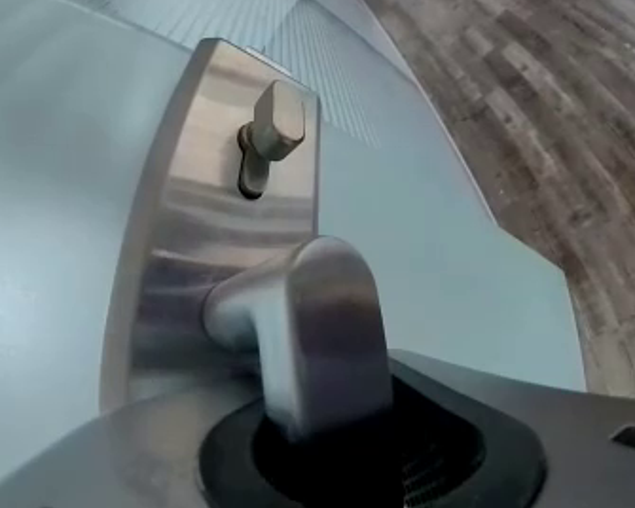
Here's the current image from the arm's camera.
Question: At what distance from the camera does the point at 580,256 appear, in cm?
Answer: Approximately 66.4 cm

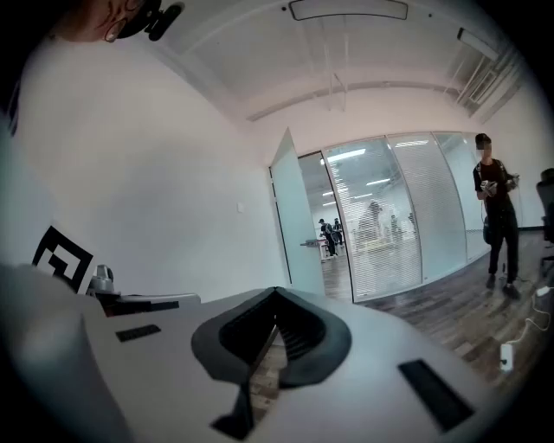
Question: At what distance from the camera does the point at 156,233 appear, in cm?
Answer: Approximately 48.9 cm

